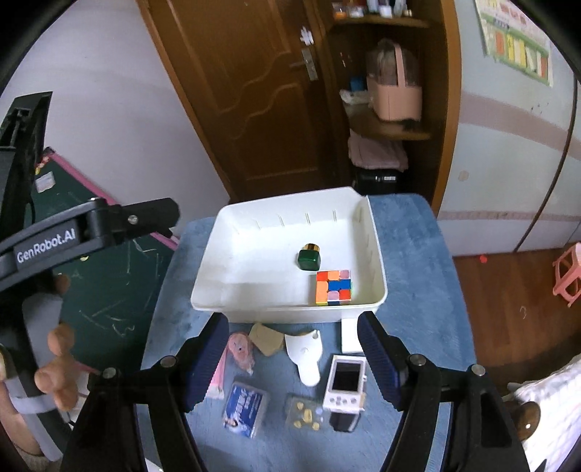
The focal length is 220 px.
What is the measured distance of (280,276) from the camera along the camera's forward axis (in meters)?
0.435

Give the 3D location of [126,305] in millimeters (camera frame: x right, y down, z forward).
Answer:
(-486, 143, 507)

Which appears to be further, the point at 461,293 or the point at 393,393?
the point at 461,293

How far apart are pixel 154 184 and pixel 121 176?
8.36 inches

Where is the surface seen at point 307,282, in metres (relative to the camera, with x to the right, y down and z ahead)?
(0.025, 0.048, 0.413)

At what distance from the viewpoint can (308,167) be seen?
1.401 m

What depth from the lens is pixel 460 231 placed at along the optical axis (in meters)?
0.852

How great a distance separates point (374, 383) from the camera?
0.928 feet

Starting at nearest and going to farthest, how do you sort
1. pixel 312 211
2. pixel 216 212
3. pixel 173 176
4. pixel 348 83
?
1. pixel 312 211
2. pixel 348 83
3. pixel 173 176
4. pixel 216 212

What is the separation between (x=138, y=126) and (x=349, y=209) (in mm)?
1028

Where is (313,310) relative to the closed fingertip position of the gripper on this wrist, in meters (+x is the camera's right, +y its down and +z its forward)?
(0.025, 0.036, 0.167)

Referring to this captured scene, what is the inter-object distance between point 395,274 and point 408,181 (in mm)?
800

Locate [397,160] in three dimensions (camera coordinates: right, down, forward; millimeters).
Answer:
(469, -434, 869)

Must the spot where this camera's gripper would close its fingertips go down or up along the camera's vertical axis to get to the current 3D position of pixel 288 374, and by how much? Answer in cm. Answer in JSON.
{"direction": "down", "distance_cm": 15.1}

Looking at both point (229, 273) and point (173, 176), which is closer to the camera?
point (229, 273)

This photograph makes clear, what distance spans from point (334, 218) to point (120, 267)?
61.1 cm

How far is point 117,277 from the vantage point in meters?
0.502

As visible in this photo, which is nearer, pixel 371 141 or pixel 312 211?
pixel 312 211

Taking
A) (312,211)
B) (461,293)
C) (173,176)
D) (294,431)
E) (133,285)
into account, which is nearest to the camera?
(294,431)

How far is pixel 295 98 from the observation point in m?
1.007

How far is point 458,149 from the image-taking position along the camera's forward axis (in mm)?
540

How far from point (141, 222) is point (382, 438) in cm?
37.4

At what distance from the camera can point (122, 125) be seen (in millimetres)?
640

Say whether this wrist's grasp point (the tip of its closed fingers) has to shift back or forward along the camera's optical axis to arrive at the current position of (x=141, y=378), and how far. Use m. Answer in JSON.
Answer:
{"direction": "back", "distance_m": 0.068}

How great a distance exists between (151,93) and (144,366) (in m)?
1.226

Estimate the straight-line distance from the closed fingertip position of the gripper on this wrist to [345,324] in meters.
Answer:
0.217

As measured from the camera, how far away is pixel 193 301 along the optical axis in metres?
0.349
